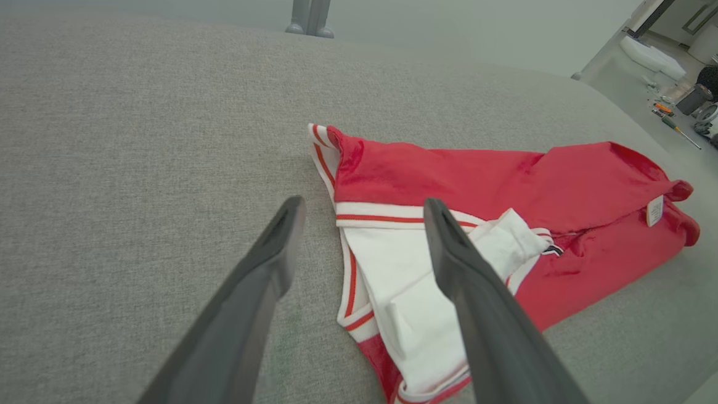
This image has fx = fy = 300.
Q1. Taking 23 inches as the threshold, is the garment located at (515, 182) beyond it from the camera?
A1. no

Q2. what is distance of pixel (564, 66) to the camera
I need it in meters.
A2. That's 0.998 meters.

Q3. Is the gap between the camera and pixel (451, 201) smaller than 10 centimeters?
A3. no

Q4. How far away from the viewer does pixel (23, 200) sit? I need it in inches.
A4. The depth is 6.5 inches.

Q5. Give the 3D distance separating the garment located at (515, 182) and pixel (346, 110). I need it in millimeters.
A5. Around 173 millimeters, point to point.

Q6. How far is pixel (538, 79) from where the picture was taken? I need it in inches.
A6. Approximately 20.5 inches.

